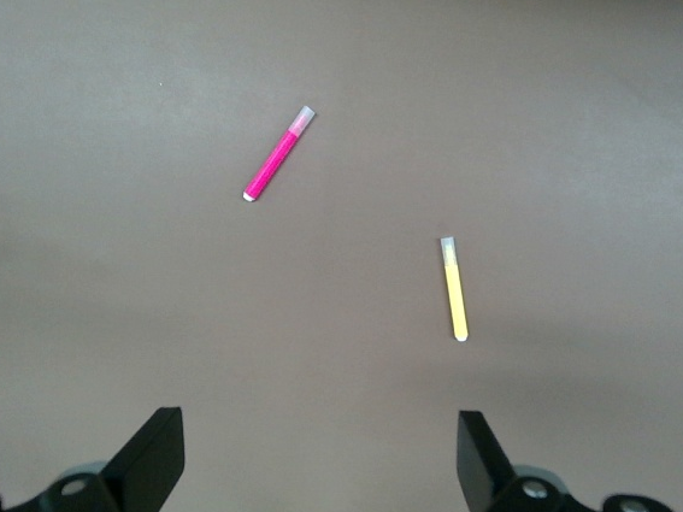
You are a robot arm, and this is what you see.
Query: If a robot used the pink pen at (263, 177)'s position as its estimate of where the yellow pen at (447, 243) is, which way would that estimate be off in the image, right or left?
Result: Left
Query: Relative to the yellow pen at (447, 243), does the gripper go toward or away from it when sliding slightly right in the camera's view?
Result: Toward
